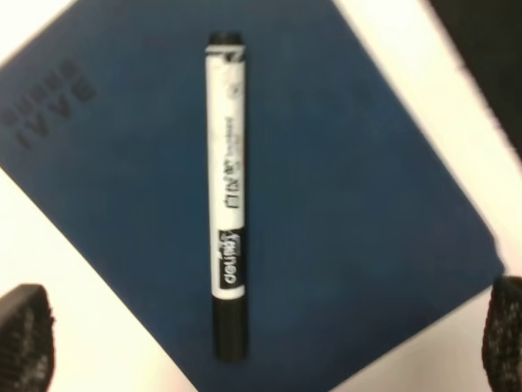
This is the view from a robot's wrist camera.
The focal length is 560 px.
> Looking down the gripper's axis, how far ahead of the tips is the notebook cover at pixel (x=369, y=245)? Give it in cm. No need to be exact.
13
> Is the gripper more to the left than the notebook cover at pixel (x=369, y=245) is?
Yes.
